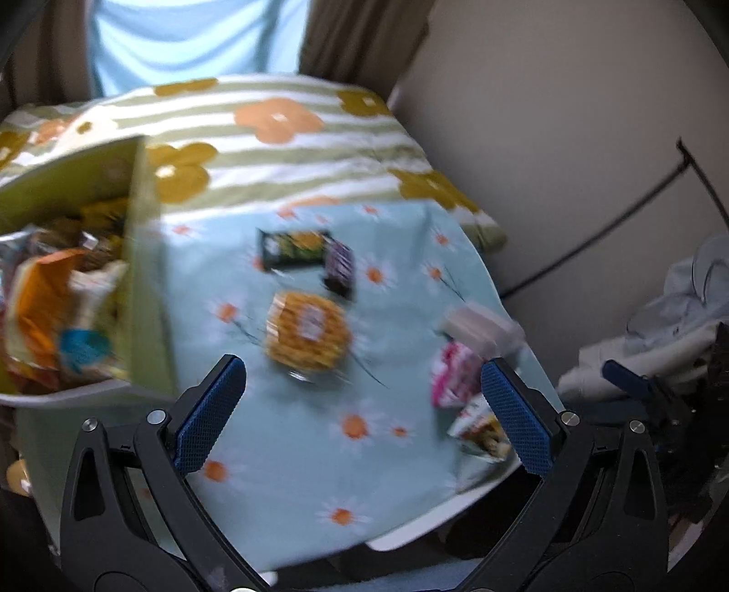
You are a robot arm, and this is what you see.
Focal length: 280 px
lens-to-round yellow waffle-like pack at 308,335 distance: 11.0 inches
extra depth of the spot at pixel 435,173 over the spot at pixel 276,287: 21.7 inches
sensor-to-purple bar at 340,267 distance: 13.5 inches
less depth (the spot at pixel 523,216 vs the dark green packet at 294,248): the dark green packet at 294,248
